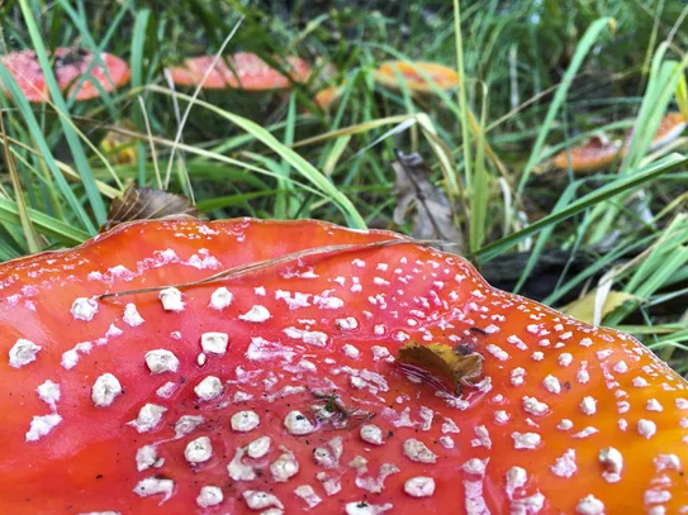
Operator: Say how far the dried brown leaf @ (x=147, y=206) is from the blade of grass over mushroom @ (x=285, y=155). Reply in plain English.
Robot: It's about 8.6 cm.
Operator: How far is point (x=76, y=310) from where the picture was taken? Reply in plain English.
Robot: It's 40.7 cm away.
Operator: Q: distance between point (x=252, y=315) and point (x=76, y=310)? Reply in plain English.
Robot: About 7.4 cm apart.
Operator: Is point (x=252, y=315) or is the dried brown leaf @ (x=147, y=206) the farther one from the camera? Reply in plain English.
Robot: Farther: the dried brown leaf @ (x=147, y=206)
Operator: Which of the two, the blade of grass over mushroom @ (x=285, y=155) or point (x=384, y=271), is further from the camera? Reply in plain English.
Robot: It would be the blade of grass over mushroom @ (x=285, y=155).
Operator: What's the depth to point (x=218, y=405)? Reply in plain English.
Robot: About 40.3 cm.
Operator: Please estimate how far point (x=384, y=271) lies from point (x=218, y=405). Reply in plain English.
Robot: 9.9 cm or so.
